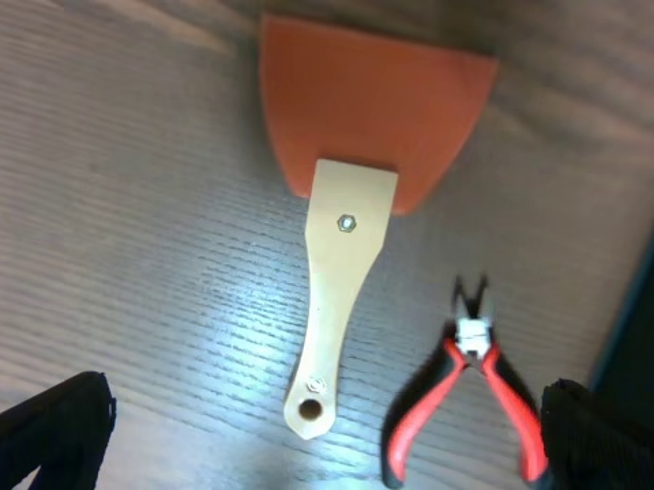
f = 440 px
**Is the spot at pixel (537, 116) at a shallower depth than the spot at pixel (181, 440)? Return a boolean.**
true

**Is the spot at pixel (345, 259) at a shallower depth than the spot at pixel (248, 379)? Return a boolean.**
true

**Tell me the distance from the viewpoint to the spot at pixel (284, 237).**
20 centimeters

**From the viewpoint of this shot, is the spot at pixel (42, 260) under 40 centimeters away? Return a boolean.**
true

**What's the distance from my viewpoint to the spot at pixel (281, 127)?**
18 centimeters

